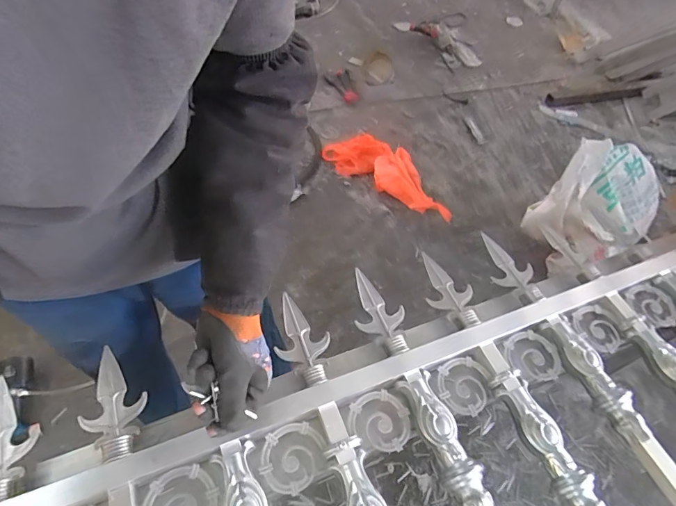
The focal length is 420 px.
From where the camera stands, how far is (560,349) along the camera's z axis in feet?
2.185

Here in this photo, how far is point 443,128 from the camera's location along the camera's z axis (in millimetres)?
2024

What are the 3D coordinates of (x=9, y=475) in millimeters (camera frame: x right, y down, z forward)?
(-402, 272, 516)

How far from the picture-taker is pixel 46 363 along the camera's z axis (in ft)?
4.040

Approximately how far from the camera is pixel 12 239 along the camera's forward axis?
42.4 cm

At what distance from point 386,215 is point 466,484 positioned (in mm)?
1214

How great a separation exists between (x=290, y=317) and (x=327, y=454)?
21.1 centimetres

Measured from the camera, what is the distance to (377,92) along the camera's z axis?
2.130 m

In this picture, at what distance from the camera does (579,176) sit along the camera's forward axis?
1.324 m

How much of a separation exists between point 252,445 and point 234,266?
0.269 metres

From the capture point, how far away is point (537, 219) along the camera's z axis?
1.447m

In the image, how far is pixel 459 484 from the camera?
542mm

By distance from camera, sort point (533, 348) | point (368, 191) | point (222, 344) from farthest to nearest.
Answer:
point (368, 191), point (533, 348), point (222, 344)

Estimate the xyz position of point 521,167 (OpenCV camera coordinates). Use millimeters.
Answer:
(831, -386, 1910)

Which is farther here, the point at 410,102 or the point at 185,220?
the point at 410,102

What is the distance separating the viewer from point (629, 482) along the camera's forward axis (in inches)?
46.65

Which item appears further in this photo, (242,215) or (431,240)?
(431,240)

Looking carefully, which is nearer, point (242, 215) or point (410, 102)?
point (242, 215)

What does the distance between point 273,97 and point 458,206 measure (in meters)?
1.430

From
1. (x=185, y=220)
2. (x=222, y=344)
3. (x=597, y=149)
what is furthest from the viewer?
(x=597, y=149)

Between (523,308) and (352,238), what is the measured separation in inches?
37.23

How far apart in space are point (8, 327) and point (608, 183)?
190.4 centimetres

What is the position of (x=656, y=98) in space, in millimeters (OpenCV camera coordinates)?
(1607, -782, 2129)
